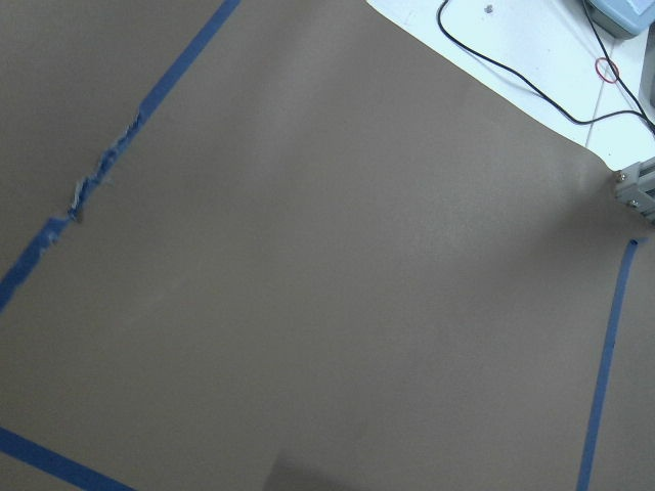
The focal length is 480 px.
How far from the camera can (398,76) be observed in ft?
1.309

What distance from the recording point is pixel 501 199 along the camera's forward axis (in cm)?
39.7

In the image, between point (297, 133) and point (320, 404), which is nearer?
point (320, 404)

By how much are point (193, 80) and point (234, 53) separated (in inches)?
1.57

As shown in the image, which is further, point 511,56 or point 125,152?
point 511,56

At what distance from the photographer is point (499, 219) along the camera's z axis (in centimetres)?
39.1

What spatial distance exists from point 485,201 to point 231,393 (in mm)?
249

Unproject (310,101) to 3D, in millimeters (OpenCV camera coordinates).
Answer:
(-13, -112, 364)

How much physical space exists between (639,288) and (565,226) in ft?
0.291

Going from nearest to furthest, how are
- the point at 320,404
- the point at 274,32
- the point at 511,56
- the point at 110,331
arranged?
the point at 110,331 → the point at 320,404 → the point at 274,32 → the point at 511,56

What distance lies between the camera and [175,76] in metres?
0.334

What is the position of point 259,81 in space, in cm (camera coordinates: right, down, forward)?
(-5.1, -12.4, 35.4)

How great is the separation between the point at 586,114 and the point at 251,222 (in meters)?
0.523

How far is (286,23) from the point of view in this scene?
0.377m

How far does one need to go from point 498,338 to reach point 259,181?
0.694ft

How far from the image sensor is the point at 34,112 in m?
0.296

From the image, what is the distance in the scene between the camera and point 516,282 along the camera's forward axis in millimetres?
378

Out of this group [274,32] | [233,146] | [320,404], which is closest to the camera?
[320,404]

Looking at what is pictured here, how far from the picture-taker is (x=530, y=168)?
41.7 cm

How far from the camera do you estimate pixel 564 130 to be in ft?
1.985

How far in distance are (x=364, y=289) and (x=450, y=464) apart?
0.130 meters

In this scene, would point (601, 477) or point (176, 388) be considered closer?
point (176, 388)

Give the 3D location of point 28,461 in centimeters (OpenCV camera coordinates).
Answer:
(-15.6, 11.1, 24.6)
